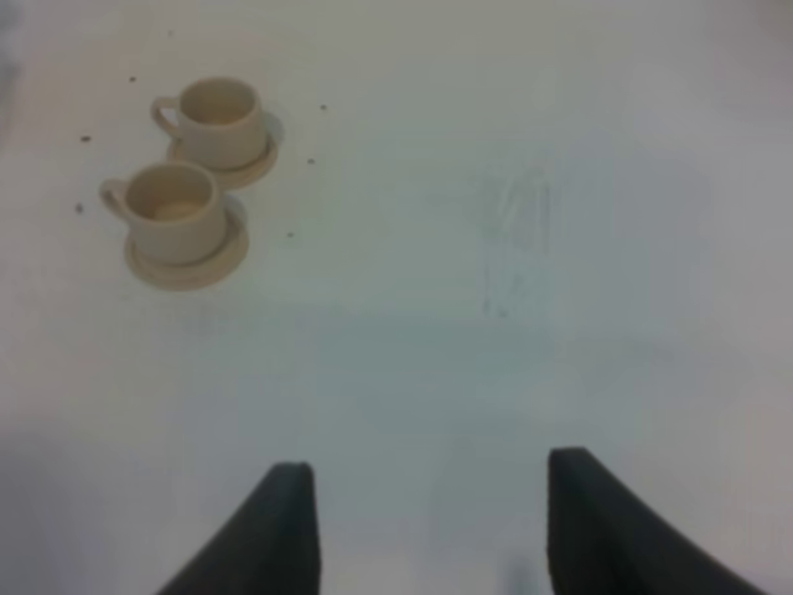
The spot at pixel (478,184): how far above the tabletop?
Its height is 0.000 metres.
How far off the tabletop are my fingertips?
The drop is 0.255 metres.
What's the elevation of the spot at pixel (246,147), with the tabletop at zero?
Its height is 0.025 metres.
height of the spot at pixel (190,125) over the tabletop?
It's 0.044 metres up.
